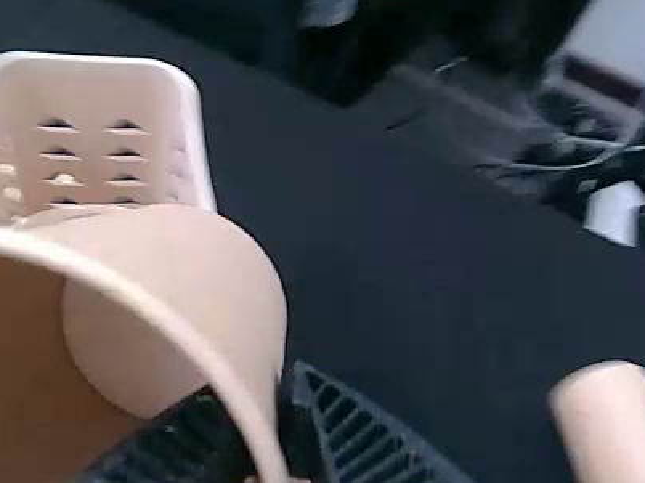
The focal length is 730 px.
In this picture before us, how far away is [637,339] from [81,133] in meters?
0.34

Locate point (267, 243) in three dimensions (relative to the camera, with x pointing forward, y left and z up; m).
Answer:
(0.427, 0.033, -0.001)

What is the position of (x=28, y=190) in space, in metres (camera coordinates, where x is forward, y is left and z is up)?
(0.303, 0.122, 0.021)

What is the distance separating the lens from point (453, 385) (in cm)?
40.1

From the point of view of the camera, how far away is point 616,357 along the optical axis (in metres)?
0.43

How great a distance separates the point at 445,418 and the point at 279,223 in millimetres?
148

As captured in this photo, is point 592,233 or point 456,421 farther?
point 592,233

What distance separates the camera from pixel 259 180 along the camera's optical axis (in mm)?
452

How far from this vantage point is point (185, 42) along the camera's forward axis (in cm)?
50.5

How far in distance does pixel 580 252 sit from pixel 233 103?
24.7 cm

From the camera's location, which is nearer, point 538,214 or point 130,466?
point 130,466

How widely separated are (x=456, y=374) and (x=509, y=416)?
36 millimetres

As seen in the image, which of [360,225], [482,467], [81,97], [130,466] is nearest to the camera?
[130,466]

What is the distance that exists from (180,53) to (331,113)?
0.361 ft

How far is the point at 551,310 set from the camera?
1.455ft

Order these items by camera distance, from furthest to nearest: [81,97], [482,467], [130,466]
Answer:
1. [482,467]
2. [81,97]
3. [130,466]

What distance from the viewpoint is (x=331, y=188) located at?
461 mm

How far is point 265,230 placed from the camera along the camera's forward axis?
1.419 feet

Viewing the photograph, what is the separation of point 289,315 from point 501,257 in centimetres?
14.5

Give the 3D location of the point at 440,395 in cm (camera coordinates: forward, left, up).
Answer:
(39.6, -6.4, -8.4)

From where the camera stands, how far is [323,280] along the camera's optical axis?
0.42m

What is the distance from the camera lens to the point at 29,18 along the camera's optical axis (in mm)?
488
